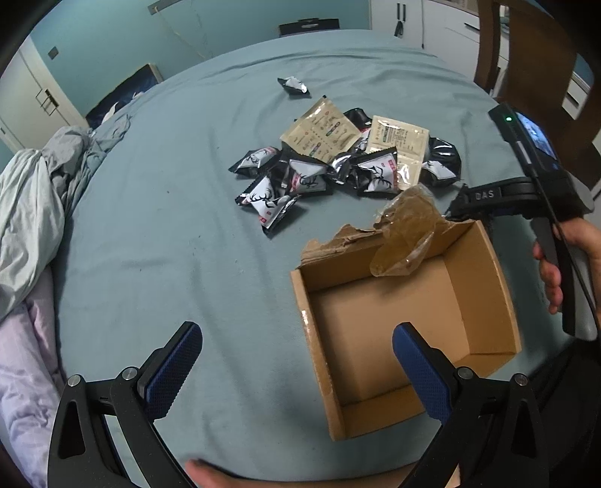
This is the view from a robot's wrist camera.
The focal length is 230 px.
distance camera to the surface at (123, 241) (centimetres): 29
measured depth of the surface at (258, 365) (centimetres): 21
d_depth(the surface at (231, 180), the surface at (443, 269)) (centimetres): 8
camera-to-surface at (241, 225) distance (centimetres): 27
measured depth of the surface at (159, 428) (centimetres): 18
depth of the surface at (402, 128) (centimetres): 25
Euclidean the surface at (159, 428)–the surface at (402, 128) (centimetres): 49
